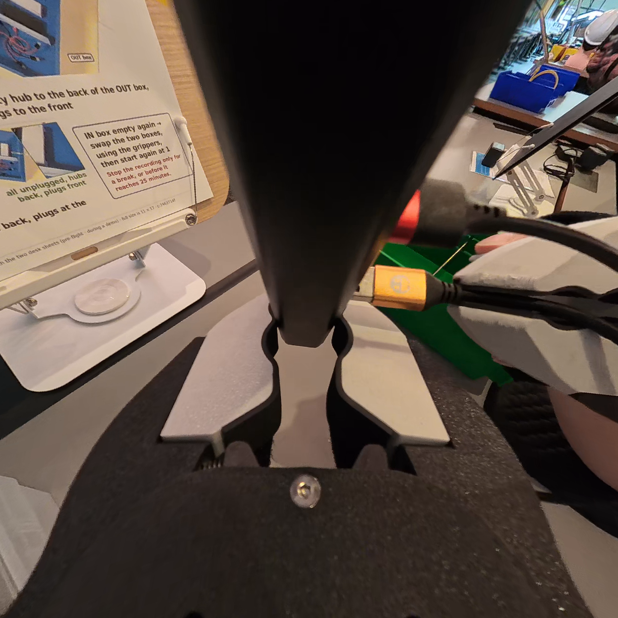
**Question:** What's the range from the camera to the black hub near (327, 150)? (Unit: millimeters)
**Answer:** 31 mm

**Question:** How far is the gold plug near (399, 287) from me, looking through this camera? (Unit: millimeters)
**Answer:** 89 mm

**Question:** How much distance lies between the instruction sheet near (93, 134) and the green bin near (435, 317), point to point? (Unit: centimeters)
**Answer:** 39.7 cm

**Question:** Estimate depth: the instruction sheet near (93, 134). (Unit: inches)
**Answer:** 8.2 in

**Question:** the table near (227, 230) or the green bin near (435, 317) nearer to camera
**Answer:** The green bin

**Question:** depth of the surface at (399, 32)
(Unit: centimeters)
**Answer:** 2.3 cm

